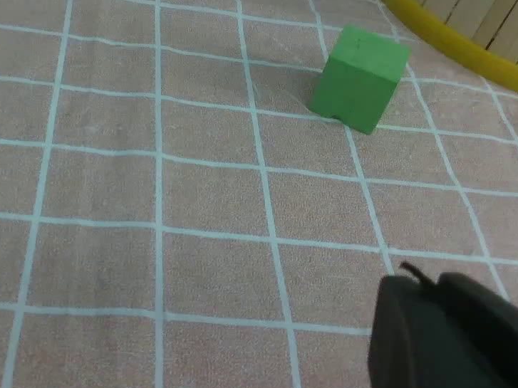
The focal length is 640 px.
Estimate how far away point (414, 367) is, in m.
0.09
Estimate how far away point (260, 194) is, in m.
0.28
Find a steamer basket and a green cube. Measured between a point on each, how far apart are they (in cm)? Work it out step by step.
Steamer basket: pixel (494, 24), depth ≈ 36.2 cm
Green cube: pixel (360, 80), depth ≈ 30.7 cm
Offset across the image ≈ 9.8 cm
Depth offset = 36.2 − 30.7 = 5.5 cm
Total distance = √(offset across the image² + depth offset²) = √(9.8² + 5.5²) = 11.2 cm
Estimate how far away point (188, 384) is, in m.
0.21
